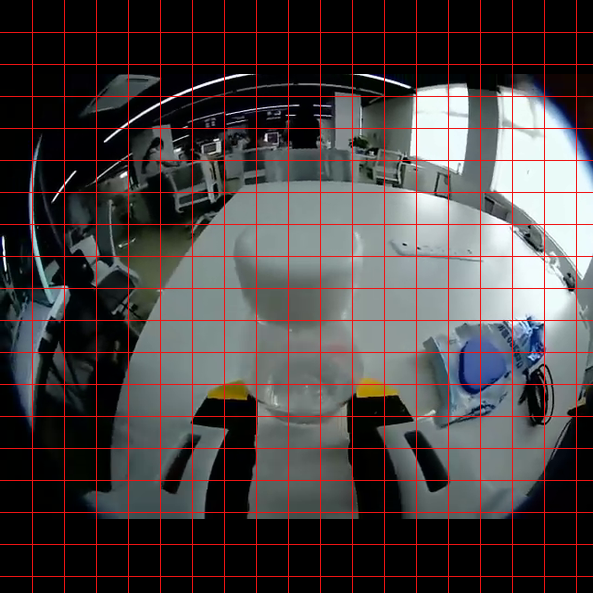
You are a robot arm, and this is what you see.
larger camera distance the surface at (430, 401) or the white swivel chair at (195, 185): the white swivel chair at (195, 185)
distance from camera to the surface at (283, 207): 52cm
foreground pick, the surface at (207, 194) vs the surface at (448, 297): the surface at (448, 297)
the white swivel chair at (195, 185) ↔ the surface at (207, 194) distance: 19cm
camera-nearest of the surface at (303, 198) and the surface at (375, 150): the surface at (303, 198)
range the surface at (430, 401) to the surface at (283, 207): 55cm
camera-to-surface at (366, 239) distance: 38cm
